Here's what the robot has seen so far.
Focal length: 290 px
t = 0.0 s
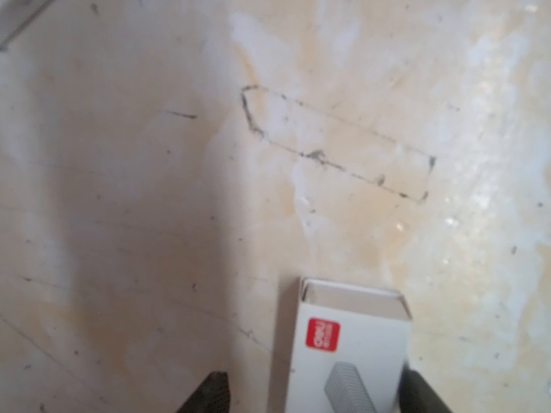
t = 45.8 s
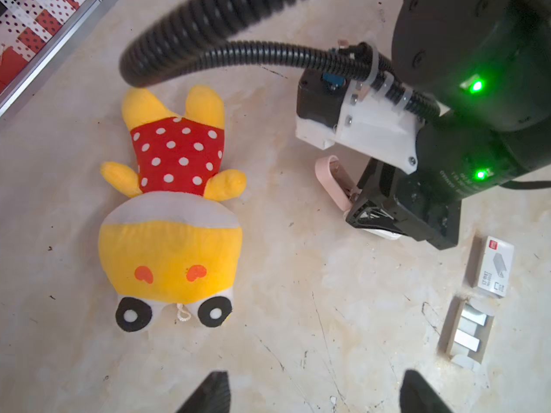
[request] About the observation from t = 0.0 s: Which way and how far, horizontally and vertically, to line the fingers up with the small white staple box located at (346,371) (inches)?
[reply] right 0.4, up 0.6
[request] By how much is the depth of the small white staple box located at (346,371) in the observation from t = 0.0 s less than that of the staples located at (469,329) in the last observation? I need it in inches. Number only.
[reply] 8.8
